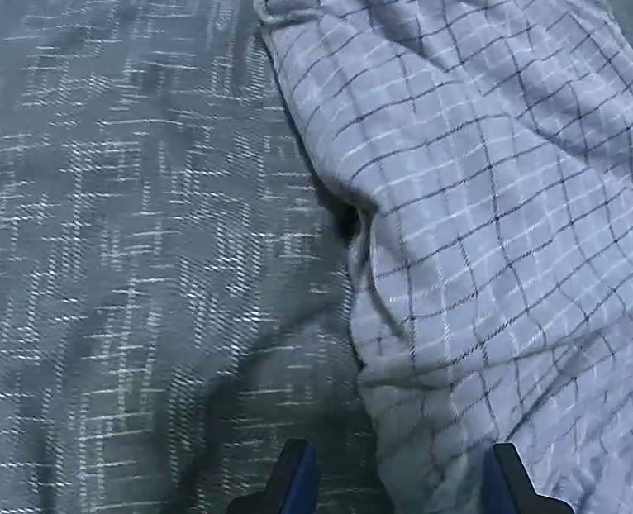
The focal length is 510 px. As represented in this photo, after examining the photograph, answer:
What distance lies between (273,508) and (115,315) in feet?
0.228

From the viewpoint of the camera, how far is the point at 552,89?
17.6 cm

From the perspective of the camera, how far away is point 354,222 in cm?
15.8

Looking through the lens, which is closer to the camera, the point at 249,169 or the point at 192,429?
the point at 192,429

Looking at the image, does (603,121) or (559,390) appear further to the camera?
(603,121)

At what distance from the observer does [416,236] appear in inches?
5.62

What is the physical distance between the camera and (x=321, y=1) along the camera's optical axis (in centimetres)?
17.2

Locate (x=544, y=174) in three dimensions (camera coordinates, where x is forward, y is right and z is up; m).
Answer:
(0.168, 0.080, 0.031)

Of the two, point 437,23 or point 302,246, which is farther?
point 437,23

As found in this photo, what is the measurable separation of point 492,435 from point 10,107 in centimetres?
18.2

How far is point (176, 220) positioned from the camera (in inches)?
5.66

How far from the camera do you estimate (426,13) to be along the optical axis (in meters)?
0.173

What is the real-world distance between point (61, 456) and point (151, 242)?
6.3 cm

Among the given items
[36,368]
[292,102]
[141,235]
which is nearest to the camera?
[36,368]

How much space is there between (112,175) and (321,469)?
103mm

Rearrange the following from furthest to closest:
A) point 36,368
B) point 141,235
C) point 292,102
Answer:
point 292,102 → point 141,235 → point 36,368

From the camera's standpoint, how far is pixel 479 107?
16.7 centimetres

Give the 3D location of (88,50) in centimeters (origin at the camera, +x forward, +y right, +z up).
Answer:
(15.8, -8.2, 7.4)

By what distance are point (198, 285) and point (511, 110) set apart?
0.127m

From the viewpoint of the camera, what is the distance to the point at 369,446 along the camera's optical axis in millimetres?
134

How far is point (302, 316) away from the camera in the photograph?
0.469 ft

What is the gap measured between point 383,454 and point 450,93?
0.388ft

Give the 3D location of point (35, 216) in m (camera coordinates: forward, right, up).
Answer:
(0.134, -0.083, 0.014)
